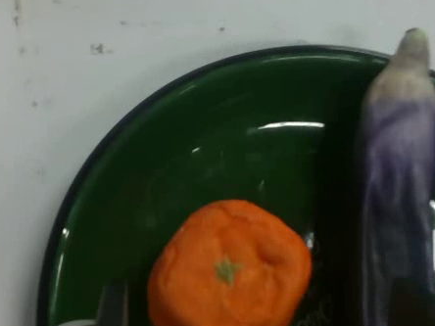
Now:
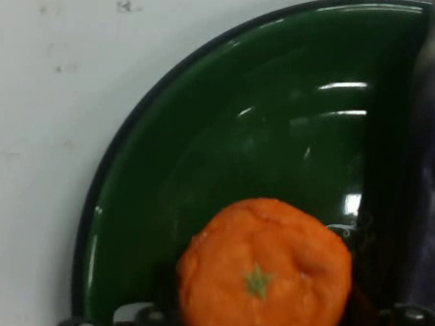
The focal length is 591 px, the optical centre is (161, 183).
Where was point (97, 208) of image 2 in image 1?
[64, 230]
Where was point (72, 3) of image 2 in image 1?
[49, 44]
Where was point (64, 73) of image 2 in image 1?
[39, 107]
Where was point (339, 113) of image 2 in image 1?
[290, 149]
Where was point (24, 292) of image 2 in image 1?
out of view
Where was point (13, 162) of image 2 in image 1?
out of view
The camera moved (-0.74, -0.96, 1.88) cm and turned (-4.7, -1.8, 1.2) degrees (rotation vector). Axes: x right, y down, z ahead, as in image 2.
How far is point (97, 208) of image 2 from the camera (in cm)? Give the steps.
Match in image 1: (64, 230)
Lens distortion: small
Without the rotation = (64, 230) rotated by (4.7, 1.8, -1.2) degrees = (84, 183)
Disparity in y = 183 - 208 = -25 px
Pixels from centre = 183 - 183 = 0 px
Depth = (focal length * move down - pixels from centre * move ahead) / disparity = (591 * (-0.96) - 0 * 1.88) / (-25) = (-567.36 - 0) / (-25) = -567.36 / (-25) = 22.7 cm
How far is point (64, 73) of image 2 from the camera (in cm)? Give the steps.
Match in image 1: (39, 107)
Lens distortion: small
Without the rotation = (39, 107) rotated by (4.7, 1.8, -1.2) degrees = (55, 60)
Disparity in y = 60 - 73 = -13 px
Pixels from centre = 60 - 183 = -123 px
Depth = (focal length * move down - pixels from centre * move ahead) / disparity = (591 * (-0.96) - (-123) * 1.88) / (-13) = (-567.36 - (-231.24)) / (-13) = -336.12 / (-13) = 25.9 cm
